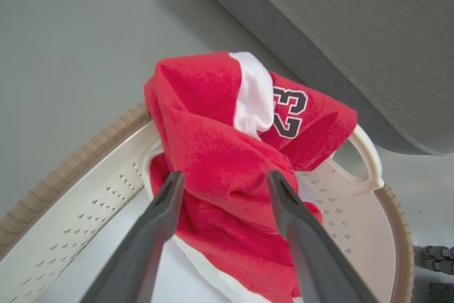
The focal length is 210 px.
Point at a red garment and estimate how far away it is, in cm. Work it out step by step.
Pixel: (246, 239)
Edges: (202, 253), (262, 67)
Span in the image = sqrt((262 - 202)^2 + (253 - 67)^2) = 195 px
Actual span ≈ 14.6 cm
Depth = focal length * actual span / span in the image = 210 * 14.6 / 195 = 15.7 cm
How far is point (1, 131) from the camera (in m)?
0.23
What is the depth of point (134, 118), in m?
0.14
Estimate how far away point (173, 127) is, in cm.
11.4
